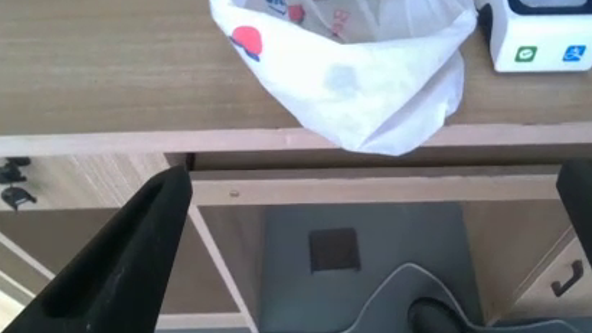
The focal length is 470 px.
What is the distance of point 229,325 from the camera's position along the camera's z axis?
1013 mm

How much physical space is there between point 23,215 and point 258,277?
1.624 ft

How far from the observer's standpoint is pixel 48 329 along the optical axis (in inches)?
3.14

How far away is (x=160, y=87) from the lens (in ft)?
1.514

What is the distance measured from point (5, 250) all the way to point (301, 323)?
58.3cm

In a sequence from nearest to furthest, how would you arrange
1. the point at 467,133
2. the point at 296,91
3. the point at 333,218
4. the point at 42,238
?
1. the point at 296,91
2. the point at 467,133
3. the point at 42,238
4. the point at 333,218

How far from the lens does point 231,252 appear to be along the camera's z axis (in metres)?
0.783

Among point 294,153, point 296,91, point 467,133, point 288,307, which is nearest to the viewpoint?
point 296,91

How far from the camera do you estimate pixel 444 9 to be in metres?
0.480

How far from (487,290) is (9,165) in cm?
87.7

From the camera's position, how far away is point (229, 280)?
30.92 inches

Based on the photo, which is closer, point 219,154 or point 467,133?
point 467,133

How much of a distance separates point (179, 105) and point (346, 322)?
28.73 inches

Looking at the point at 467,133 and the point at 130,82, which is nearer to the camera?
the point at 467,133

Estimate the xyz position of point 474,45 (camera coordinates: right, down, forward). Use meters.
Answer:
(0.180, -0.120, 0.470)

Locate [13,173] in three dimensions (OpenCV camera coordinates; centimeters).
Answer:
(-27.2, 0.8, 47.7)

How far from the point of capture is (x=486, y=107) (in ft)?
1.392

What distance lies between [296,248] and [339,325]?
209mm

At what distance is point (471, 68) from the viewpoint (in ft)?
1.488

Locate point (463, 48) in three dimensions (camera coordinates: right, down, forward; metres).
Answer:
(0.167, -0.117, 0.469)

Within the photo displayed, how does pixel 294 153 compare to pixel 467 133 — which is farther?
pixel 294 153

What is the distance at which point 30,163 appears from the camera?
1.614 ft

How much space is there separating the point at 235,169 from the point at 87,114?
6.19 inches
